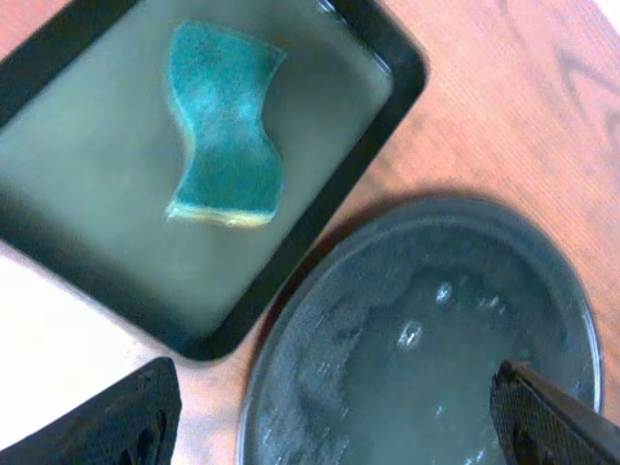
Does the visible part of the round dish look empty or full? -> Empty
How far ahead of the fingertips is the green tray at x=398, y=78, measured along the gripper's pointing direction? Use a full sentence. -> In the gripper's forward direction, the gap from the tips to the green tray at x=398, y=78 measures 11.4 in.
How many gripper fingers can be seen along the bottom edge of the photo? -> Two
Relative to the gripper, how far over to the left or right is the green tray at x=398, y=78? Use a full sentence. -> The off-center distance of the green tray at x=398, y=78 from the gripper centerline is 2.0 in right.
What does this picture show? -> A teal, sponge-like piece lies in a dark-rimmed tray beside a dark round dish on a wooden surface, with dark gripper fingers at the bottom edge.
